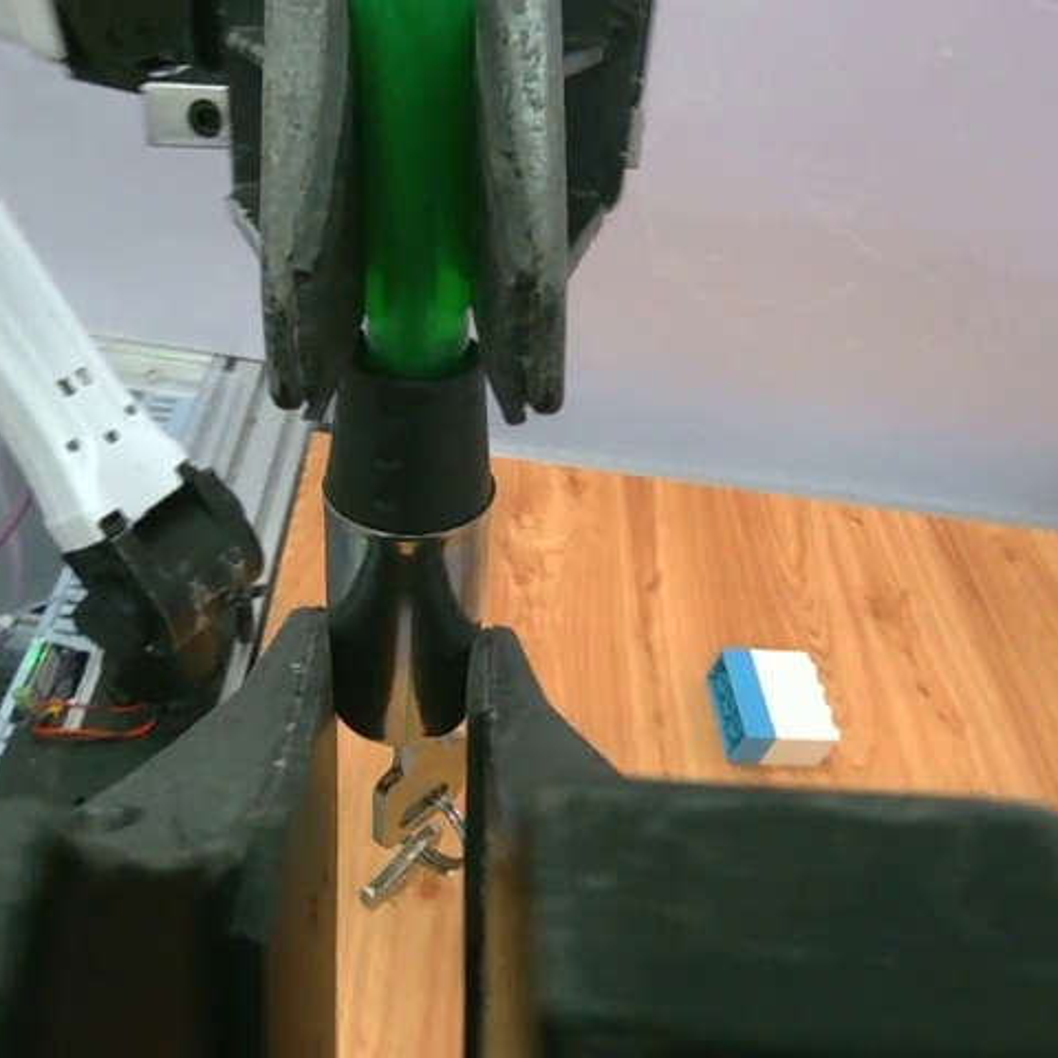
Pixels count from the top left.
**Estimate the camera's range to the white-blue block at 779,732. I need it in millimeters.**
about 551 mm

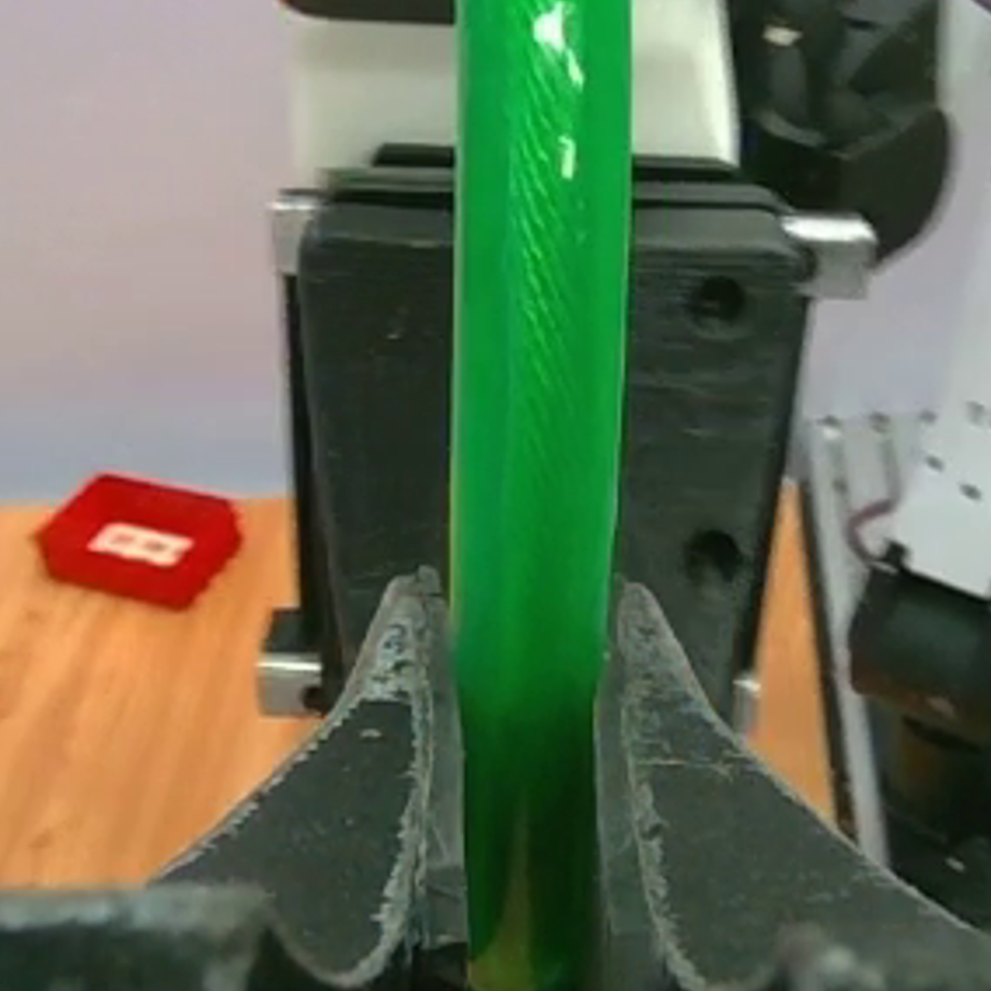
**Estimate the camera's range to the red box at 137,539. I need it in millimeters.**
about 858 mm

